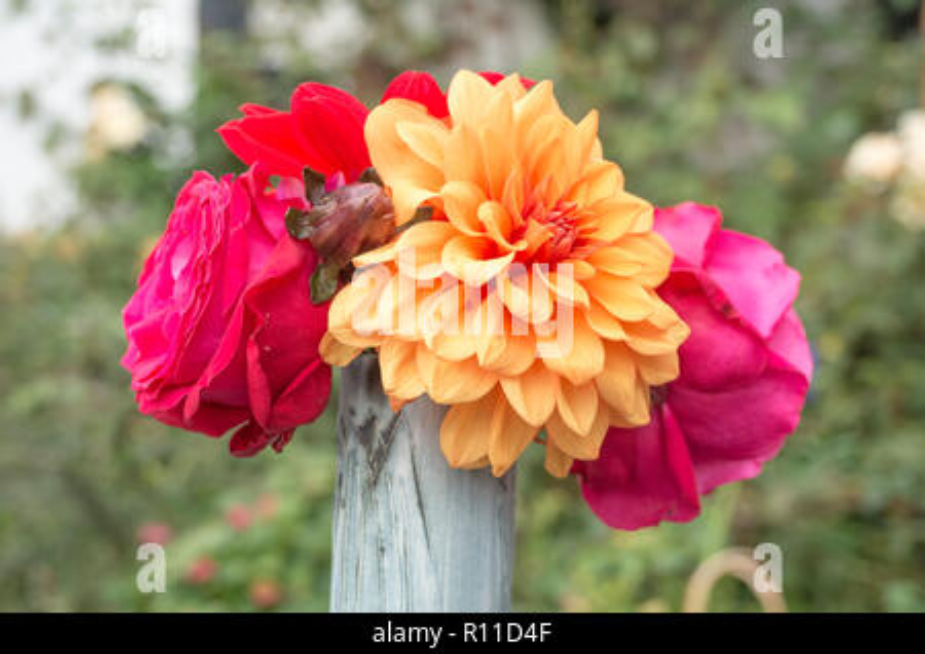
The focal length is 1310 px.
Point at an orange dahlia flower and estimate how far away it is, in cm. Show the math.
Pixel: (508, 276)
Edges: (455, 79), (566, 474)
Size in pixels = √((566 - 455)² + (474 - 79)²) = 410 px
True size ≈ 11.9 cm
Depth = focal length · true size / size in pixels = 1310 · 11.9 / 410 = 38.0 cm
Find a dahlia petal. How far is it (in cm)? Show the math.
Pixel: (401, 157)
Edges: (389, 101), (414, 214)
Size in pixels = √((414 - 389)² + (214 - 101)²) = 116 px
True size ≈ 3.4 cm
Depth = focal length · true size / size in pixels = 1310 · 3.4 / 116 = 38.4 cm
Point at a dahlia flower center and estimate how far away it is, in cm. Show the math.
Pixel: (551, 231)
Edges: (541, 204), (556, 262)
Size in pixels = √((556 - 541)² + (262 - 204)²) = 60 px
True size ≈ 1.7 cm
Depth = focal length · true size / size in pixels = 1310 · 1.7 / 60 = 37.1 cm
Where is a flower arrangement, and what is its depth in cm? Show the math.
Pixel: (469, 293)
Edges: (167, 231), (808, 367)
Size in pixels = √((808 - 167)² + (367 - 231)²) = 655 px
True size ≈ 19.5 cm
Depth = focal length · true size / size in pixels = 1310 · 19.5 / 655 = 39.0 cm
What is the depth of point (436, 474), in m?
0.406
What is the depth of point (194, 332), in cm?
38.5
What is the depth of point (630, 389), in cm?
38.3
